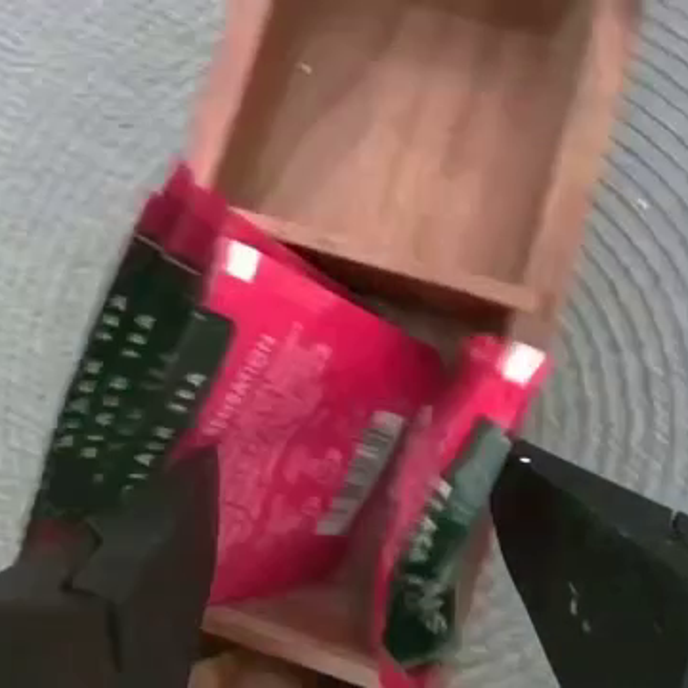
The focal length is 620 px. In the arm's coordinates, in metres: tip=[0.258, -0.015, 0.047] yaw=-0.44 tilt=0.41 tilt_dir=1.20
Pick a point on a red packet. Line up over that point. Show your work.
Red packet: at (327, 381)
Where the gripper would land: (345, 452)
Error right in the image ~ -0.004 m
Error up in the image ~ 0.014 m
Image right, in the arm's axes = (cos(yaw), sin(yaw)) = (cos(-0.44), sin(-0.44)) = (0.905, -0.426)
Image up, in the arm's axes = (-sin(yaw), cos(yaw)) = (0.426, 0.905)
Move = error right * image right + error up * image up = -0.004 * (0.905, -0.426) + 0.014 * (0.426, 0.905) = (0.002, 0.014) m
New position = tip + move = (0.258, -0.015) + (0.002, 0.014) = (0.260, -0.001) m
Distance to move = sqrt(0.002**2 + 0.014**2) = 0.014 m
Lined up already (within 0.02 m)? 0.014 < 0.02, so yes
